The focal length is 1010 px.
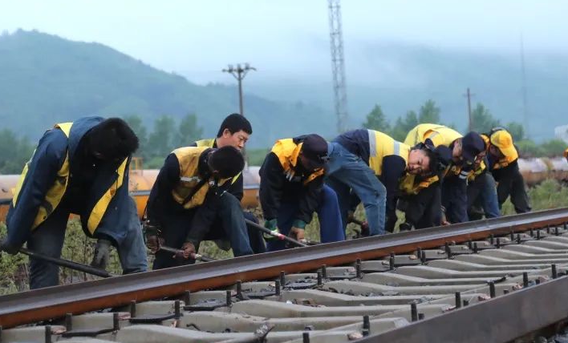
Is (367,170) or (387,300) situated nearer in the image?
(387,300)

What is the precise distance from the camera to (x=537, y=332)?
4771 mm

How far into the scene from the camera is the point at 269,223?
9.05 metres

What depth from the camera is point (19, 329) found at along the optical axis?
14.0ft

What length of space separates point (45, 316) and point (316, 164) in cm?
411

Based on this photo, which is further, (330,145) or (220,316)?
(330,145)

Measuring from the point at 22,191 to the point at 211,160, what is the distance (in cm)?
139

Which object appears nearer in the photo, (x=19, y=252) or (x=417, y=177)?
(x=19, y=252)

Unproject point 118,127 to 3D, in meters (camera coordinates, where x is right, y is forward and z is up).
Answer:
(-1.02, 6.28, 0.27)

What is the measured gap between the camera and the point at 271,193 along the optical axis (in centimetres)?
883

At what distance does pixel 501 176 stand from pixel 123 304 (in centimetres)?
1046

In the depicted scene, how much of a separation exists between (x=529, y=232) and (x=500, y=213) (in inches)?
190

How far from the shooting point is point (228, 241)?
26.7ft

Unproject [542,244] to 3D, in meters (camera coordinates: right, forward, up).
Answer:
(2.10, 8.13, -0.60)

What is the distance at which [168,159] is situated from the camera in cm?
754

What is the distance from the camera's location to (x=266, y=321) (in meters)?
4.19

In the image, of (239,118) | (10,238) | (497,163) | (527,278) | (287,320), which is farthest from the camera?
(497,163)

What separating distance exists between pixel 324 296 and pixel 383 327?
1.15 meters

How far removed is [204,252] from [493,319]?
854 cm

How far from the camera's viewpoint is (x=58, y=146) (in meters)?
6.22

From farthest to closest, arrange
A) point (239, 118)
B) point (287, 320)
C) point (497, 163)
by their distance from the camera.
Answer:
point (497, 163)
point (239, 118)
point (287, 320)

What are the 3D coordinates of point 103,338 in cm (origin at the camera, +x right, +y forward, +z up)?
(-72, 413, -67)

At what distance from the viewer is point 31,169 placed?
6.28 meters
